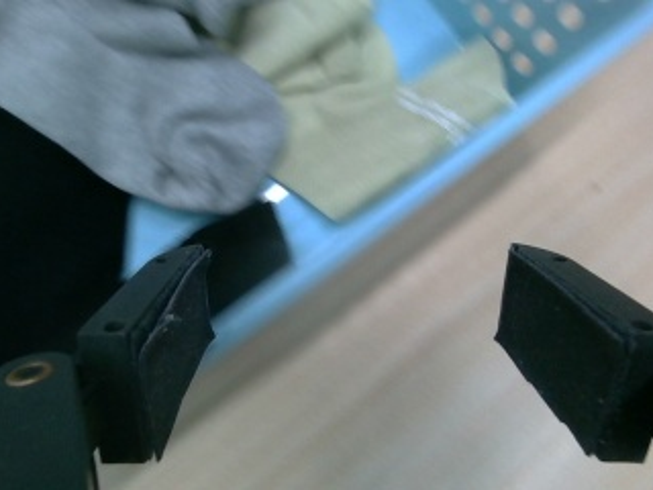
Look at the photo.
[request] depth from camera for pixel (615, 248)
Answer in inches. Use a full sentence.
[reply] The z-distance from the camera to pixel (615, 248) is 8.7 in.
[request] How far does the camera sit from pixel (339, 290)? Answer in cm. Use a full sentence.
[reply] Pixel (339, 290) is at a depth of 19.7 cm.
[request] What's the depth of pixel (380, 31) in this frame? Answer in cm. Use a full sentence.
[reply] Pixel (380, 31) is at a depth of 21.9 cm.
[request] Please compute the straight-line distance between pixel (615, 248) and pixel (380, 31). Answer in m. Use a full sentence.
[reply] The actual distance between pixel (615, 248) and pixel (380, 31) is close to 0.157 m.
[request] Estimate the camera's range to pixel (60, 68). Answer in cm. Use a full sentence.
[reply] Pixel (60, 68) sits 16.9 cm from the camera.
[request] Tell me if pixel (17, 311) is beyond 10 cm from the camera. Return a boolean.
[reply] True
